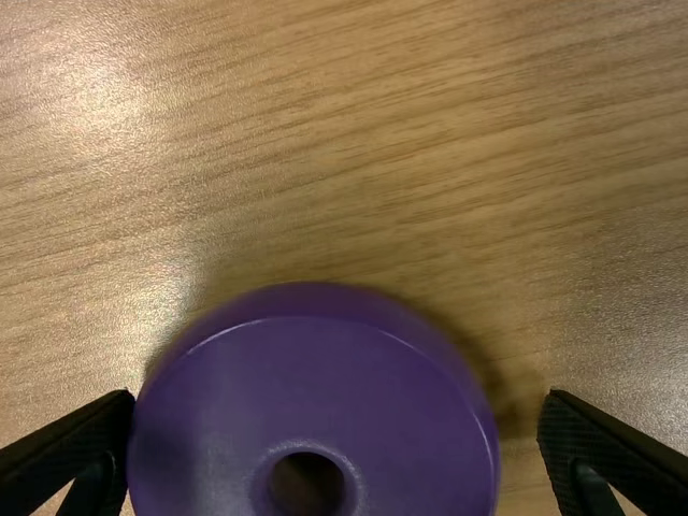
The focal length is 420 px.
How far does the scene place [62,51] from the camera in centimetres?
8.7

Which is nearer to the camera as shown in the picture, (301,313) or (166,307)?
(301,313)

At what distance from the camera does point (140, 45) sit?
3.40 inches

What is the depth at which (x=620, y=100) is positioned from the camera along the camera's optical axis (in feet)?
0.273

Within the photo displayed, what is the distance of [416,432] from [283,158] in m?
0.061

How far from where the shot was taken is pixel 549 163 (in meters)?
0.086

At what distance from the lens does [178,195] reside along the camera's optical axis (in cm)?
9.2

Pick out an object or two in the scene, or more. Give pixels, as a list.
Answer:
- purple ring (312, 397)

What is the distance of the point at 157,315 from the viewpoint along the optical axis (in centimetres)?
9.7

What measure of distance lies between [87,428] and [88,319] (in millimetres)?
30

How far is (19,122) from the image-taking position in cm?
9.1

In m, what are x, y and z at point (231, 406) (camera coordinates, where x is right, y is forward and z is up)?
(-0.020, 0.078, -0.028)

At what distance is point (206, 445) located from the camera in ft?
0.262

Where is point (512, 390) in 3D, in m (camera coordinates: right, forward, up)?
(0.040, 0.096, -0.030)

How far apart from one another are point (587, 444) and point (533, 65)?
7.4 cm
